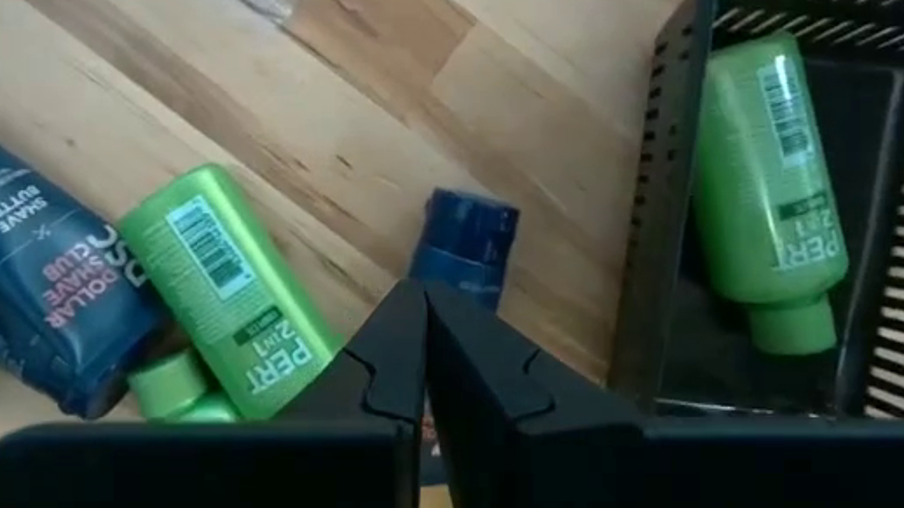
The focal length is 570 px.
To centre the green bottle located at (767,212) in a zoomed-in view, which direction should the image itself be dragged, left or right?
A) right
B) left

B

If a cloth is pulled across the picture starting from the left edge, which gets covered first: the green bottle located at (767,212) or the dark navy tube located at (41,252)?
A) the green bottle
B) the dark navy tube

B

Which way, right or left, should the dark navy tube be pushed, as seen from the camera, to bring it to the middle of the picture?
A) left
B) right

B

